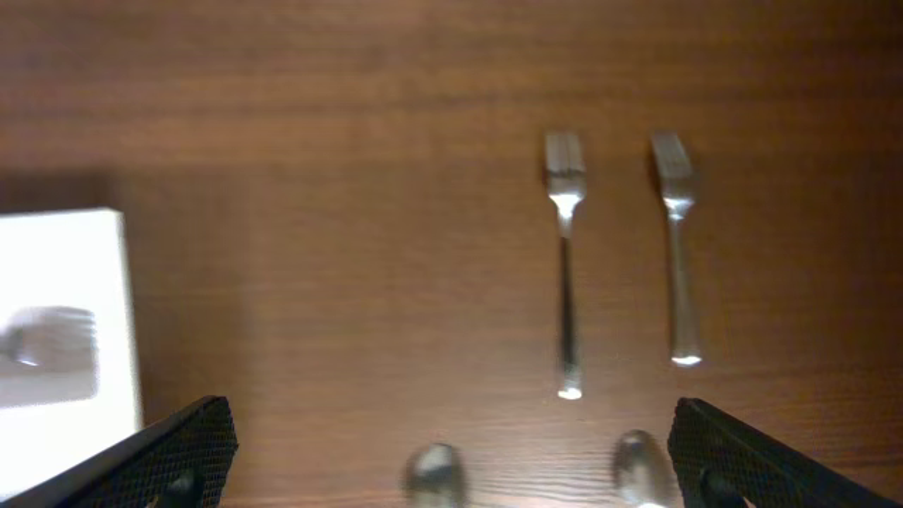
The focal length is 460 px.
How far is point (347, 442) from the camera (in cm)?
33.6
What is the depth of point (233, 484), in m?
0.33
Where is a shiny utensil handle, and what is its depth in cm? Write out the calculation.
Position in the image: (685, 322)
Edge pixels: (683, 245), (687, 365)
Size in pixels = √((687 − 683)² + (365 − 245)²) = 120 px
Real size ≈ 9.6 cm
Depth = focal length × real size / size in pixels = 460 × 9.6 / 120 = 36.8 cm
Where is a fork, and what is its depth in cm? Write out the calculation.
Position in the image: (566, 170)
Edge pixels: (565, 133), (565, 398)
Size in pixels = 398 − 133 = 265 px
Real size ≈ 20.7 cm
Depth = focal length × real size / size in pixels = 460 × 20.7 / 265 = 35.9 cm
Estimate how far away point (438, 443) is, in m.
0.34
